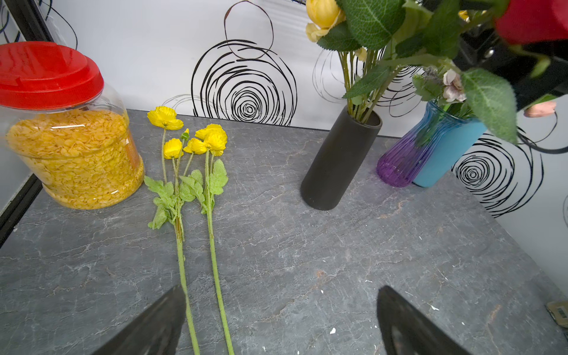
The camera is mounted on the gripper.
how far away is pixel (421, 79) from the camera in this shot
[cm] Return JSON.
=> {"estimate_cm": 40.7}
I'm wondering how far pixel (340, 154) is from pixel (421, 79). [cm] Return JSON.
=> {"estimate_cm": 23.9}
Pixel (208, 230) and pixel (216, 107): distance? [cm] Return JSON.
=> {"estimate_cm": 37.7}
